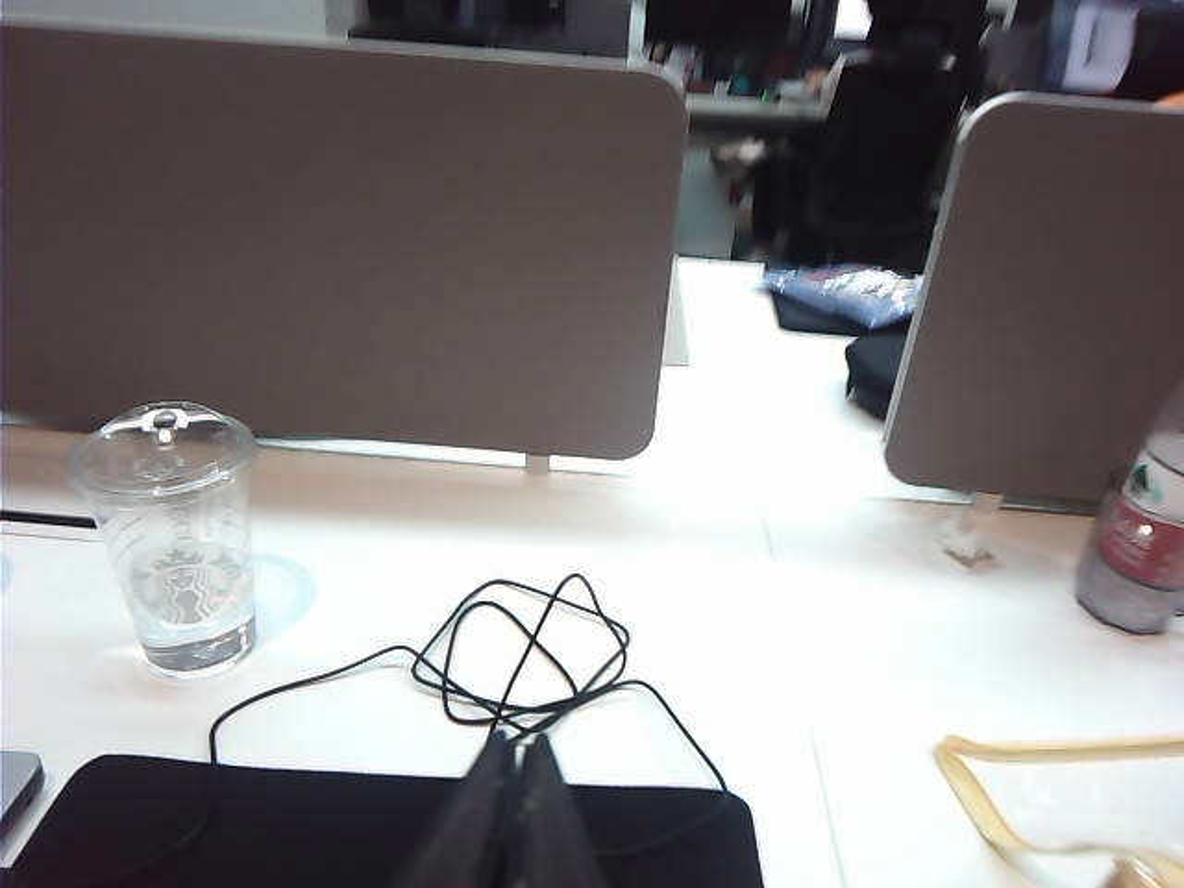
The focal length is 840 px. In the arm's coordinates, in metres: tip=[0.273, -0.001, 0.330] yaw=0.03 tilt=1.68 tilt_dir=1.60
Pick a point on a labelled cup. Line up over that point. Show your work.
Labelled cup: pixel (161, 476)
Spot straight below the gripper: below the image
Error right in the image ≈ -0.220 m
Error up in the image ≈ 0.326 m
Image right, in the arm's axes = (cos(yaw), sin(yaw)) = (cos(0.03), sin(0.03)) = (1.000, 0.030)
Image up, in the arm's axes = (-sin(yaw), cos(yaw)) = (-0.030, 1.000)
Move = error right × image right + error up × image up = -0.220 × (1.000, 0.030) + 0.326 × (-0.030, 1.000) = (-0.230, 0.319) m
Goal = tip + move = (0.273, -0.001) + (-0.230, 0.319) = (0.043, 0.318) m
Length of the move = √((-0.230)² + 0.319²) = 0.393 m
Lined up to begin with (within 0.02 m)? 0.393 ≥ 0.02, so no
